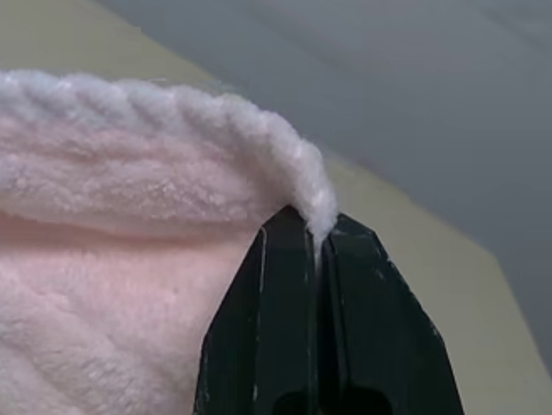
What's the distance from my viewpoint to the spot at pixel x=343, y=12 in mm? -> 840 mm
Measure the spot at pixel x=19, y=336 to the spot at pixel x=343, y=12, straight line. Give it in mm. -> 766 mm
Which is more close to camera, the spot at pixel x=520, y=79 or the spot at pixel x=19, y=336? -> the spot at pixel x=19, y=336
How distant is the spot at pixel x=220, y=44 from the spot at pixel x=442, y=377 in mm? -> 826 mm
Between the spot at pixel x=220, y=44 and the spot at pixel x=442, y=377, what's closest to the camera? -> the spot at pixel x=442, y=377
